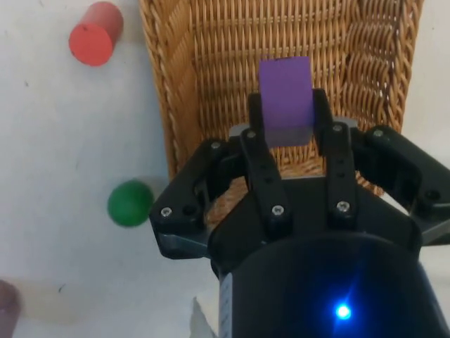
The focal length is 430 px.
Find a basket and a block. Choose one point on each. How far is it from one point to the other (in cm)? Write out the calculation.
Basket: pixel (365, 84), depth ≈ 35.3 cm
Block: pixel (285, 98), depth ≈ 20.6 cm
Difference in the image plane ≈ 9.3 cm
Depth difference = 35.3 - 20.6 = 14.7 cm
Distance = √(difference in the image plane² + depth difference²) = √(9.3² + 14.7²) = 17.4 cm
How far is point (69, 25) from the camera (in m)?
0.341
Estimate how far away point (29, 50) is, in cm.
34.8
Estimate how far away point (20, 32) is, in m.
0.340
